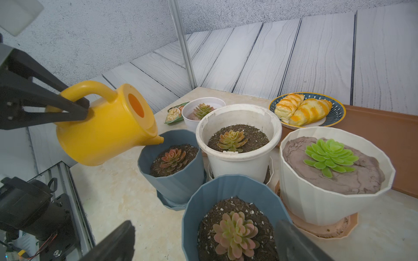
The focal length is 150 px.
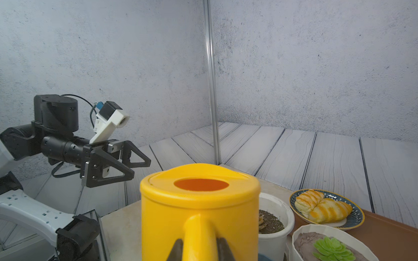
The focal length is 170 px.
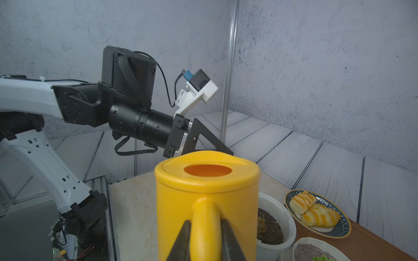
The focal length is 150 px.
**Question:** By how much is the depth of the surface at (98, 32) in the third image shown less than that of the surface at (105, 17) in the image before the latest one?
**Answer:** 17.5 cm

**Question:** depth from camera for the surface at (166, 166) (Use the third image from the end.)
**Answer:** 31.5 cm

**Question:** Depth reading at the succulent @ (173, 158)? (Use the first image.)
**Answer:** 31.5 cm

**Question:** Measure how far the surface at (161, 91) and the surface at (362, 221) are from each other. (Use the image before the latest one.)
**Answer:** 98.7 cm

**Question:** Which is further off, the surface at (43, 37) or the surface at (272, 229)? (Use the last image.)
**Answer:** the surface at (43, 37)

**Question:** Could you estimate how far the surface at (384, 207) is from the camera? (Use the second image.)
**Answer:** 51.4 cm

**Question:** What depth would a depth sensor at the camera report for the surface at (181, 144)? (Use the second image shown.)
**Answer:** 100.0 cm

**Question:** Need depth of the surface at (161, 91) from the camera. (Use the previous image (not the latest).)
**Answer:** 100.0 cm

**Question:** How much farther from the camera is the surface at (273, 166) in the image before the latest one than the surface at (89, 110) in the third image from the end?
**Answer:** 57.0 cm

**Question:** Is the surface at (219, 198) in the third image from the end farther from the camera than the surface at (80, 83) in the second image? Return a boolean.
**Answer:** false

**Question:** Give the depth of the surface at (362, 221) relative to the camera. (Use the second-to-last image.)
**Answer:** 46.6 cm

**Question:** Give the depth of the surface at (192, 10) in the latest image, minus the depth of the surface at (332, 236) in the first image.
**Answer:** 52.5 cm

